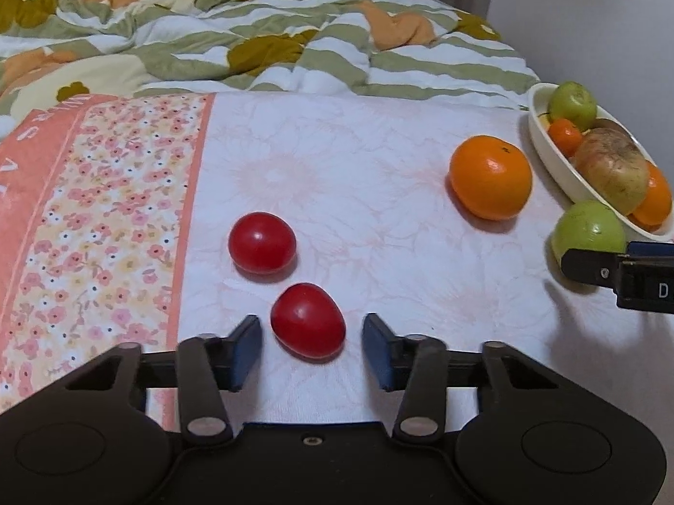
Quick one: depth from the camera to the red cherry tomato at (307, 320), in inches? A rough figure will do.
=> I'd say 6 inches.
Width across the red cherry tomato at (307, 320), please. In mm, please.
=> 30 millimeters or so.
